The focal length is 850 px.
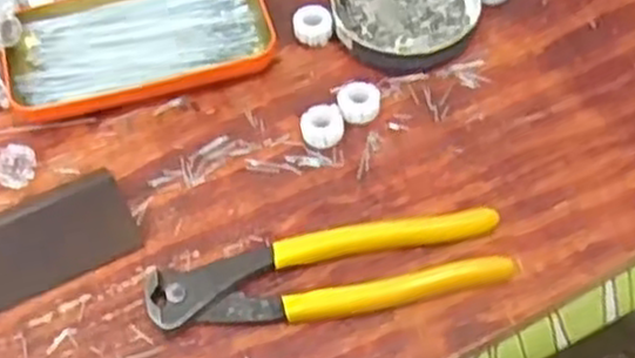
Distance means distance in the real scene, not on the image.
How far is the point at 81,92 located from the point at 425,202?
7.72 inches

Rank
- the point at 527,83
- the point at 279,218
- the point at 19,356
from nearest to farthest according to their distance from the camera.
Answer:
the point at 19,356 < the point at 279,218 < the point at 527,83

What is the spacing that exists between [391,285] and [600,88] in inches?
6.69

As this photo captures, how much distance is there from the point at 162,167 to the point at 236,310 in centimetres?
9.7

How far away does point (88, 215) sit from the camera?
1.352 ft

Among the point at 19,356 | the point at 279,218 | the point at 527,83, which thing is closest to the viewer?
the point at 19,356

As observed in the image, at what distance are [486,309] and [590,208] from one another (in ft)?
0.26

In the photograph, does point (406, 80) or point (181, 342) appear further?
point (406, 80)

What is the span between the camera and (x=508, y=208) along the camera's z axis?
16.63 inches

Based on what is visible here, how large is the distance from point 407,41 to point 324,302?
0.17 metres

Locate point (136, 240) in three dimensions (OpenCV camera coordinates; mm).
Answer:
(-90, 30, 416)

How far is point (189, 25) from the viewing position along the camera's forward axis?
485 mm

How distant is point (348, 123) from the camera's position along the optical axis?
445mm

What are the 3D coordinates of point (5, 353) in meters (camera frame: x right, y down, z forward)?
(-0.144, 0.080, 0.384)

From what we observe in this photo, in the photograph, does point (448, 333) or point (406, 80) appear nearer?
point (448, 333)

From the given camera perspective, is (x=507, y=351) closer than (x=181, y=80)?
Yes

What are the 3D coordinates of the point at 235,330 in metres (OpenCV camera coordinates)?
(-0.038, 0.070, 0.386)

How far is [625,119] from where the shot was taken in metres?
0.45

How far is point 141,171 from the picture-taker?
439 mm

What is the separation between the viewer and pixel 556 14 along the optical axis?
49.4 centimetres

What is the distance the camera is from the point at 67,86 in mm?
463

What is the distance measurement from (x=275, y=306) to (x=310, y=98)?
5.05 inches

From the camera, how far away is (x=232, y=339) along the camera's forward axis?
38.3 centimetres
